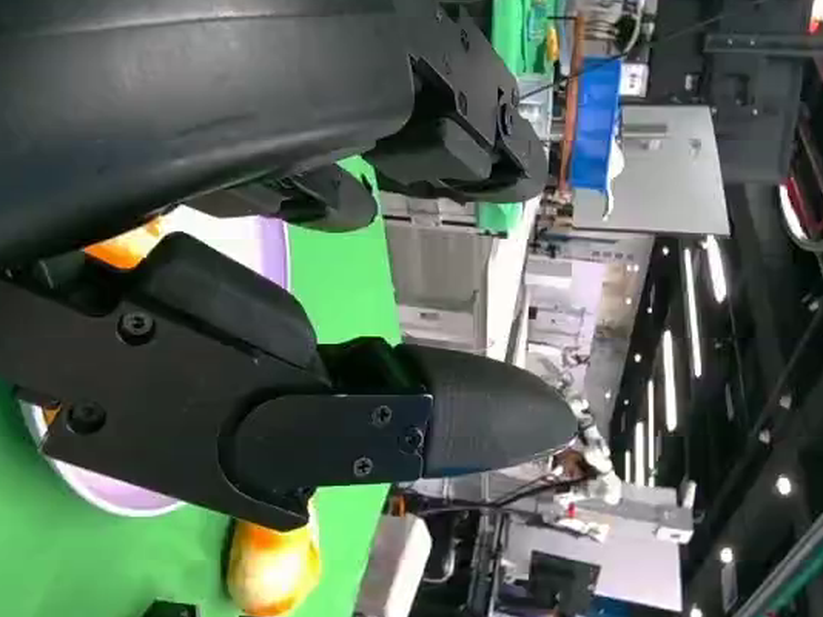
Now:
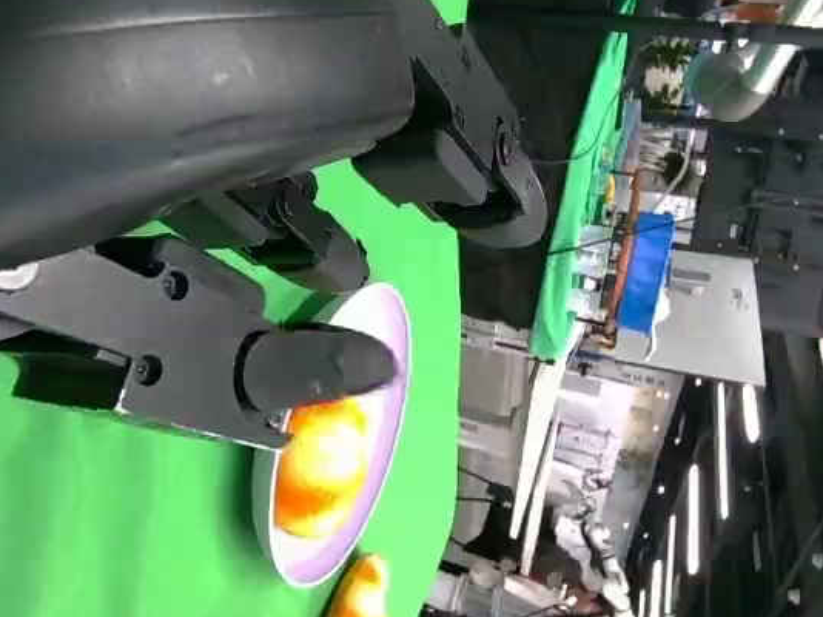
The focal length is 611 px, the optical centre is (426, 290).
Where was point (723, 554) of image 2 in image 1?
[699, 409]
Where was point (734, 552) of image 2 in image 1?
[709, 406]
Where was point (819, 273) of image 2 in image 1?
[778, 117]
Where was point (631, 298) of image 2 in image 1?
[581, 152]
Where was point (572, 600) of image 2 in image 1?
[559, 470]
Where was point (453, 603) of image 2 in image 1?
[445, 490]
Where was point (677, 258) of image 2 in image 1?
[630, 112]
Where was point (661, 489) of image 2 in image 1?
[638, 358]
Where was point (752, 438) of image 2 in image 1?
[720, 298]
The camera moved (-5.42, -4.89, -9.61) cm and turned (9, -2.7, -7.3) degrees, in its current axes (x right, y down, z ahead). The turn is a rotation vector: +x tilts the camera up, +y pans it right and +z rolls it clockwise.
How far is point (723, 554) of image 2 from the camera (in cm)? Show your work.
Match in image 1: (699, 409)
Lens distortion: small
Without the rotation = (699, 409) rotated by (-9, 2.7, 7.3) degrees = (724, 555)
Shift in x = 724 − 723 = 1 px, too small to triangulate
Depth ≈ 492.2 cm
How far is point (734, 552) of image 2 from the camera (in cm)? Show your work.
Match in image 1: (709, 406)
Lens distortion: small
Without the rotation = (709, 406) rotated by (-9, 2.7, 7.3) degrees = (735, 554)
Shift in y = 554 − 552 = 2 px, too small to triangulate
Depth ≈ 489.5 cm
